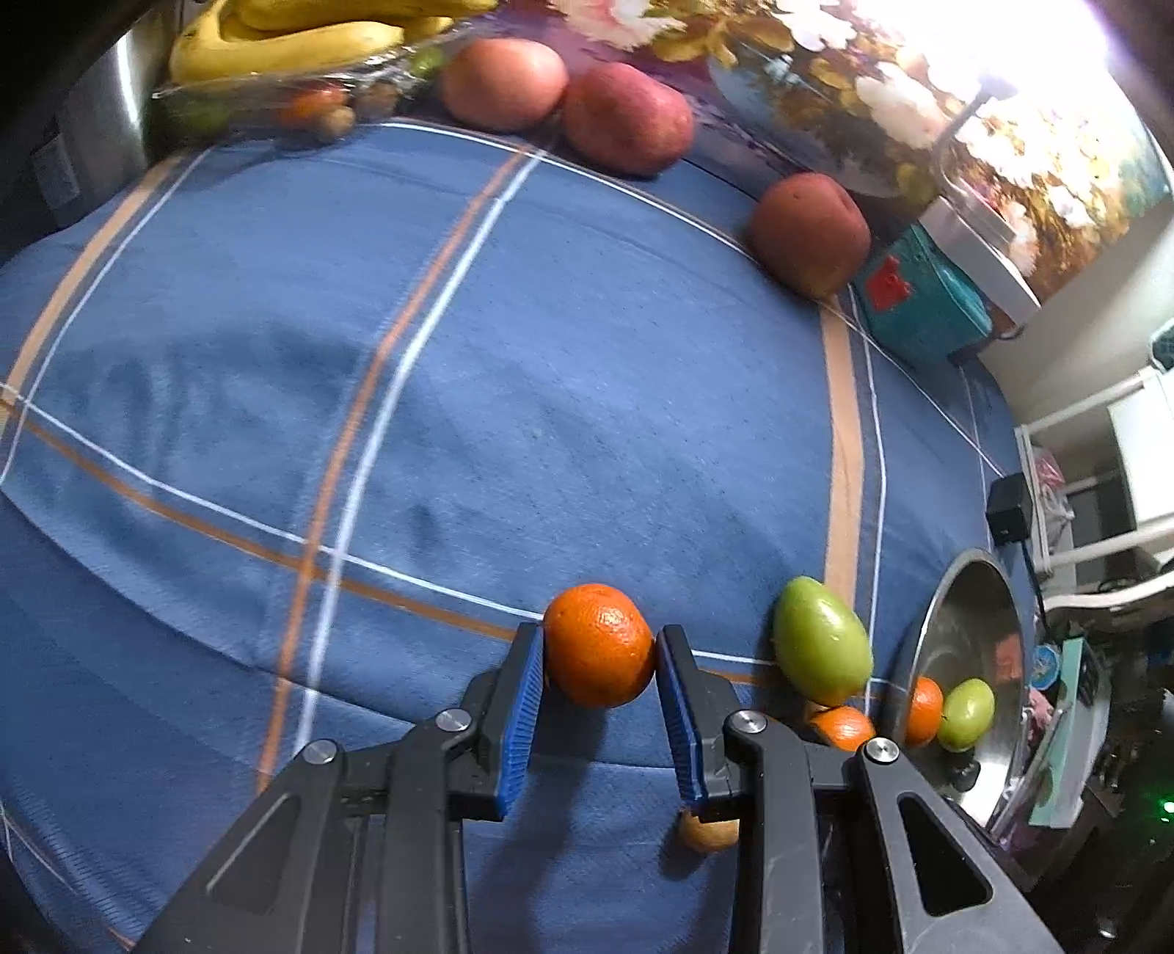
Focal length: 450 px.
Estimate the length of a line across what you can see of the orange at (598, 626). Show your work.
Actual span ≈ 3.4 cm
Endpoints: (598, 583), (598, 706)
Span in pixels = 706 - 583 = 123 px
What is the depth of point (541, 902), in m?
0.116
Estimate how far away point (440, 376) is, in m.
0.146
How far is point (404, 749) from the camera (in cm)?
6.6
